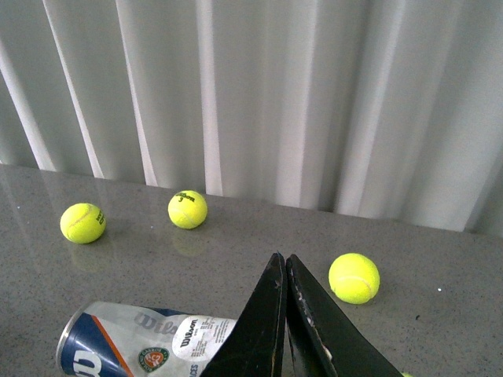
From the camera's point of view, is the ball or the can farther away?
(A) the can (B) the ball

B

Width across the ball, please.
(A) 0.096 m (B) 0.068 m

B

